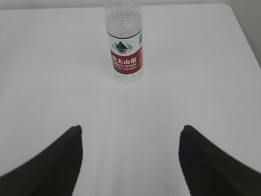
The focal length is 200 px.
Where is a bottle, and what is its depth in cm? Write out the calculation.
Location: (124, 40)
Opposite edges: (109, 41), (141, 40)
Size in the image = √((141 − 109)² + (41 − 40)²) = 32 px
Real size ≈ 5.9 cm
Depth = focal length × real size ÷ size in the image = 200 × 5.9 ÷ 32 = 36.9 cm
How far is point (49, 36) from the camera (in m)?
0.544
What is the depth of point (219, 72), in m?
0.436
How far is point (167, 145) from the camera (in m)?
0.342
